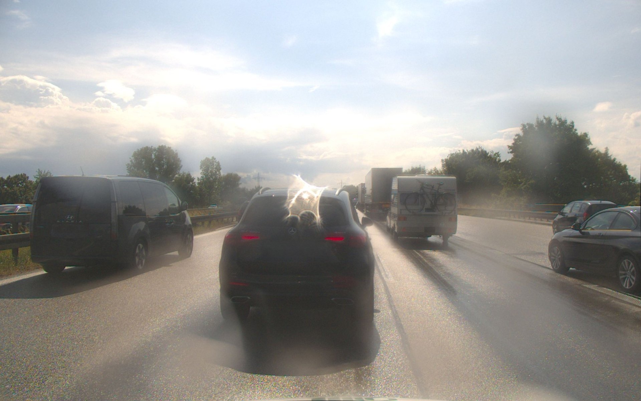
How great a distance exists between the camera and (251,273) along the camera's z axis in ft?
19.2

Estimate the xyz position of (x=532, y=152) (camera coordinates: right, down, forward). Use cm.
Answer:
(1861, -381, 4857)

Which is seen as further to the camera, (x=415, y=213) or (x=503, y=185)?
(x=503, y=185)

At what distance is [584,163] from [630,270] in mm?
43108

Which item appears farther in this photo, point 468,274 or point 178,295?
point 468,274

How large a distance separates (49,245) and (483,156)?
69.6 metres

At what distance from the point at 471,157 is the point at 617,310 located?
7224 centimetres

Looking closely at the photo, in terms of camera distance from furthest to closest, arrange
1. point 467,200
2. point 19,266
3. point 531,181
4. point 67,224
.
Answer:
point 467,200
point 531,181
point 19,266
point 67,224

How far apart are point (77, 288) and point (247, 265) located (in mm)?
5060

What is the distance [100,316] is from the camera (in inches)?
277

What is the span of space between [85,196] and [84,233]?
0.64 m

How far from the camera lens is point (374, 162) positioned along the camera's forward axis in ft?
144

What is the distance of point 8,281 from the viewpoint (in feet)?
33.5

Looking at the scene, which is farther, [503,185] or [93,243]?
[503,185]

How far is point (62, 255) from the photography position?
32.4 ft

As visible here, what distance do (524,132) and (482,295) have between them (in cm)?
4598

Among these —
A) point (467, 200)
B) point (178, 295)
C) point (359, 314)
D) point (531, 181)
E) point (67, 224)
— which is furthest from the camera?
point (467, 200)

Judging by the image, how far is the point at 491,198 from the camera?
7208cm

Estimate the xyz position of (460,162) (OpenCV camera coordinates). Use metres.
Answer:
(19.46, -4.75, 77.74)

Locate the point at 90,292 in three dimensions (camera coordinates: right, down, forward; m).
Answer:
(-4.11, 1.59, 9.45)

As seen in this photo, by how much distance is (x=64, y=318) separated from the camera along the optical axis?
274 inches

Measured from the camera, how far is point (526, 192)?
2303 inches

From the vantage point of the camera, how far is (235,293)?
231 inches
